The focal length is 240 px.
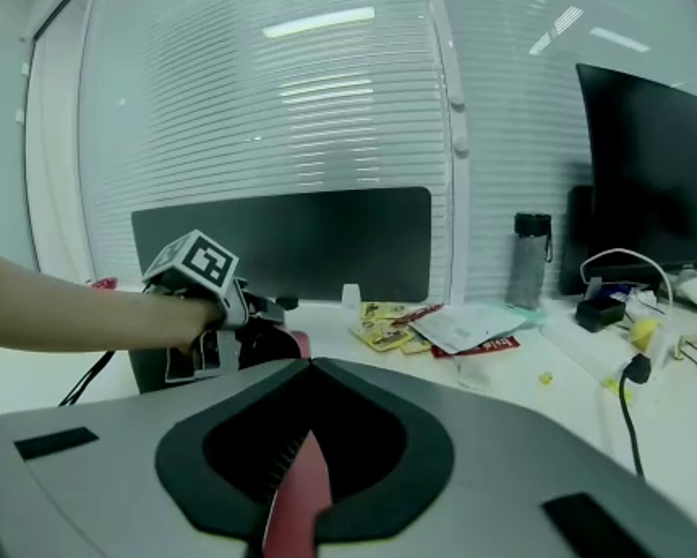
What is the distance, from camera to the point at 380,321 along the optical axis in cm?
47.8

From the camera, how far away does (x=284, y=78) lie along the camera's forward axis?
16.58 inches

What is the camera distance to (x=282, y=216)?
1.604 ft

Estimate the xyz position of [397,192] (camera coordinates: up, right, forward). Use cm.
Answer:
(16.2, 9.7, 44.6)

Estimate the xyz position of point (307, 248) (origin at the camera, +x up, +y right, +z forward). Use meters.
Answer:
(0.062, -0.087, 0.509)

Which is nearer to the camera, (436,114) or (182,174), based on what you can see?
(436,114)

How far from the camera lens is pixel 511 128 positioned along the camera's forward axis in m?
0.410

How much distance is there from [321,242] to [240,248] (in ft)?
0.644

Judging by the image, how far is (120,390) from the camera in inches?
10.58

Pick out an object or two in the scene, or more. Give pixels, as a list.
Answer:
- mat (297, 515)

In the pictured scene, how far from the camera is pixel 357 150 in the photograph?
1.526ft

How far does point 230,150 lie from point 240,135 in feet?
0.141

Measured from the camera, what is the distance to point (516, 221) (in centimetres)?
43.3

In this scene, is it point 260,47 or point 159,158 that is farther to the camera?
point 159,158

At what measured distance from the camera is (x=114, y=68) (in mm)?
410

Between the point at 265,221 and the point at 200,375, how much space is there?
1.193 ft

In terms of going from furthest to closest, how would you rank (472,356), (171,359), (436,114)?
(436,114) > (472,356) > (171,359)

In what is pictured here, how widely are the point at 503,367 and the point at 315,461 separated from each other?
279 millimetres
